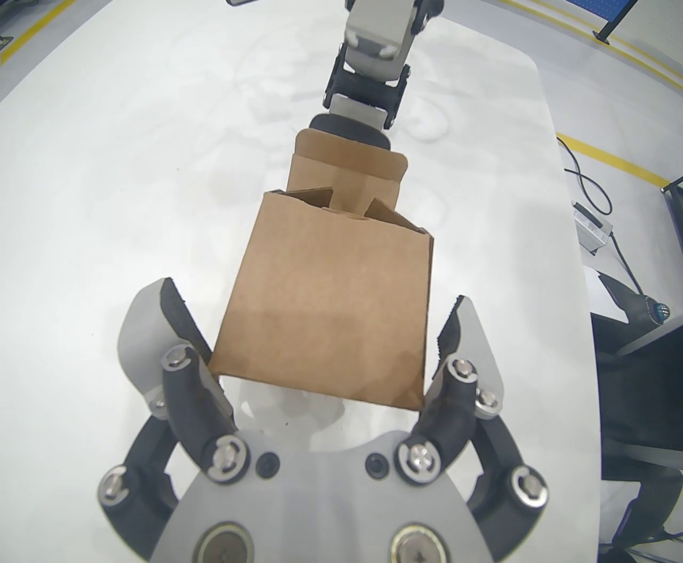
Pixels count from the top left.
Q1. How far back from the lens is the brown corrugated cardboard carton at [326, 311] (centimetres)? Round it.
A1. Somewhere near 11 cm.

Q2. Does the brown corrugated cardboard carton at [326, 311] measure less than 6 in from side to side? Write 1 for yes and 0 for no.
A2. 1

